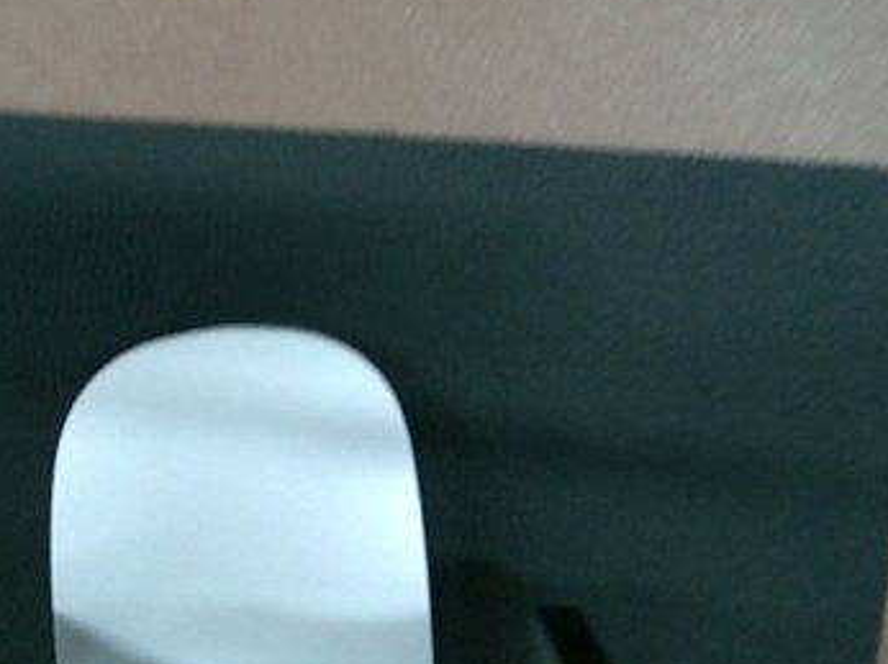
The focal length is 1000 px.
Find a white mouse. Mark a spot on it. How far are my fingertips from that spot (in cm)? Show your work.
Where the fingertips would meet: at (266, 635), depth ≈ 16.4 cm
White mouse: at (245, 585), depth ≈ 16.0 cm
Ahead = object depth - fingertip depth = 16.0 - 16.4 = -0.4 cm
Right of the fingertips ≈ -0.3 cm
Down from the fingertips ≈ -1.0 cm
Straight-line distance = √(ahead² + right² + down²) = √((-0.4)² + (-0.3)² + (-1.0)²) = 1.1 cm
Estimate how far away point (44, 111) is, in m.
0.158
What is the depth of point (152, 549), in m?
0.159
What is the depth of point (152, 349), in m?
0.157
